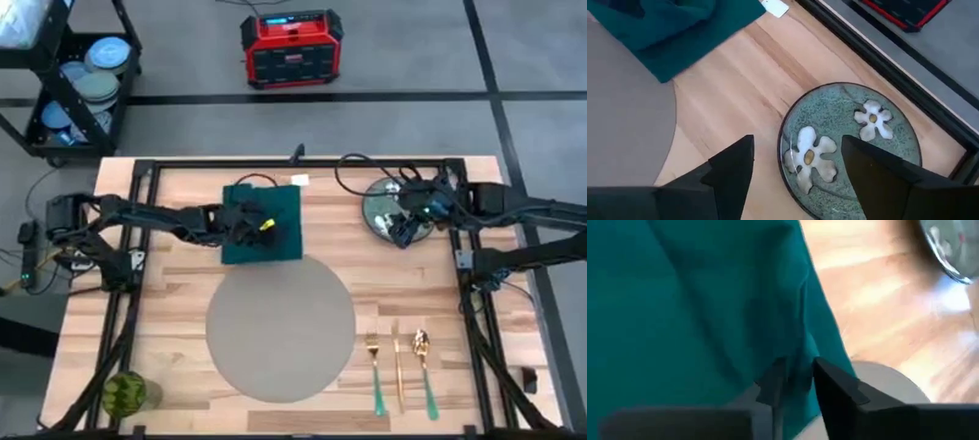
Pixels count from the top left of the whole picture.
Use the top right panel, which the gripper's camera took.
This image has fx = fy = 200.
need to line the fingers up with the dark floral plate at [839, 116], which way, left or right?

right

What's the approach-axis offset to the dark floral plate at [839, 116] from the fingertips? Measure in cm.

19.5 centimeters

